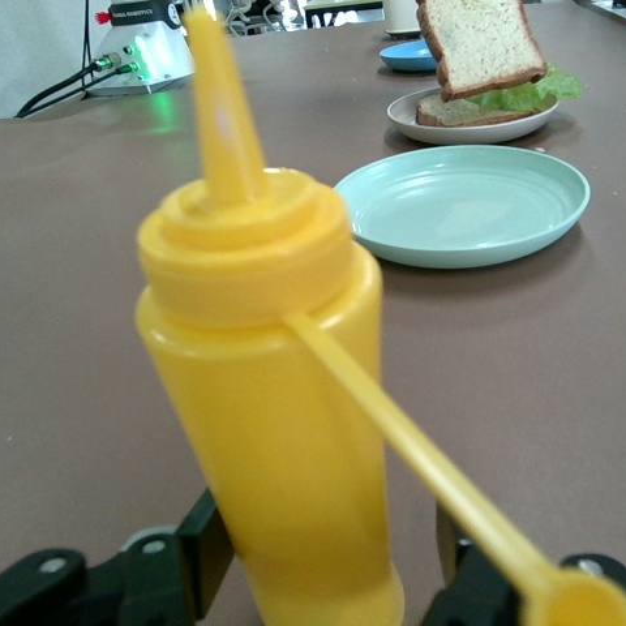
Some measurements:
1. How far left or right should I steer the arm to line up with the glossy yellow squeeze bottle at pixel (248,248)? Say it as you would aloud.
left: nine millimetres
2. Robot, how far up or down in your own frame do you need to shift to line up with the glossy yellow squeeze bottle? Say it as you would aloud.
up: seventy-nine millimetres
